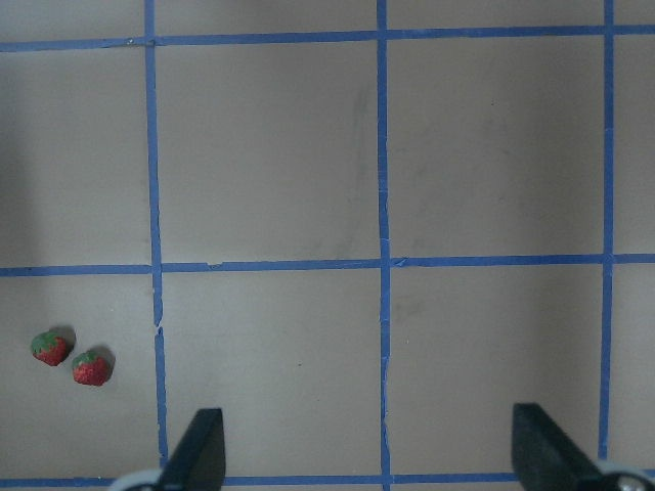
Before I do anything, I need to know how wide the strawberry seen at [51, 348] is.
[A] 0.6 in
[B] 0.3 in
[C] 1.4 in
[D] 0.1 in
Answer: [C]
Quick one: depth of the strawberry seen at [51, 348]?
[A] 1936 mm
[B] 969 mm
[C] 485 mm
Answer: [C]
